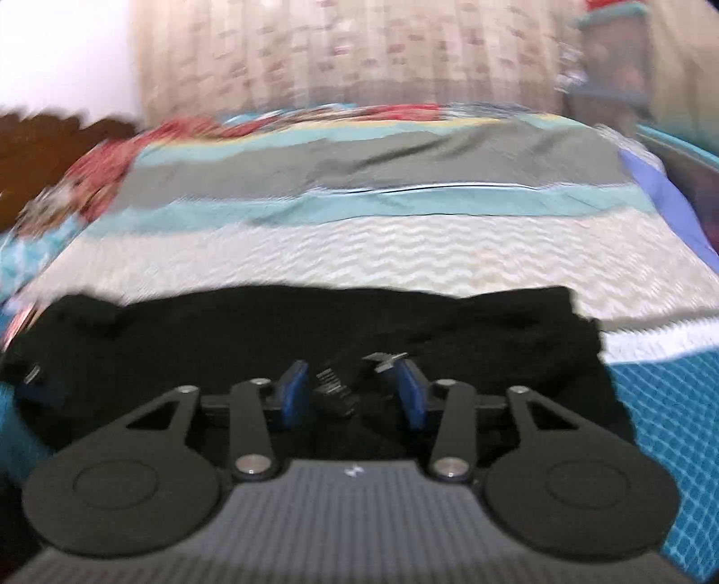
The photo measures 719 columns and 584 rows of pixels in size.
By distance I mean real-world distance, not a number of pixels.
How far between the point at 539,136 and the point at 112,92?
1.788 meters

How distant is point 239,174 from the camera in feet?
2.332

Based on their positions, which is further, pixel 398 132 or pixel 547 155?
pixel 398 132

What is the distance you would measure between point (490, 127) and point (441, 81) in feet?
2.290

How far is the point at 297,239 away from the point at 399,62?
1046 mm

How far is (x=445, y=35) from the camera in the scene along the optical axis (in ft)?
3.211

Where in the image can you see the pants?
(270, 333)

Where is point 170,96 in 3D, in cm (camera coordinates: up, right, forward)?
(95.7, -90.7, 125.5)

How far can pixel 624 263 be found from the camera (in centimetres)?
28.6

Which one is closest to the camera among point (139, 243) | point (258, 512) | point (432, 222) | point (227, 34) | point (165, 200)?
point (258, 512)

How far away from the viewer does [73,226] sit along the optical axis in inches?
28.84

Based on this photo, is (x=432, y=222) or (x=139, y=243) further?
(x=139, y=243)

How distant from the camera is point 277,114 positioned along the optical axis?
119.3 centimetres

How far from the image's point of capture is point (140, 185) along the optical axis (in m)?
0.812

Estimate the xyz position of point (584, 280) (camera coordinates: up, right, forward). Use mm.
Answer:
(11, 228, 275)

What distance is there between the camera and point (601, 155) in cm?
47.3

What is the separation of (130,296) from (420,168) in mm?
525

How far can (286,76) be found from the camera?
117.2 cm
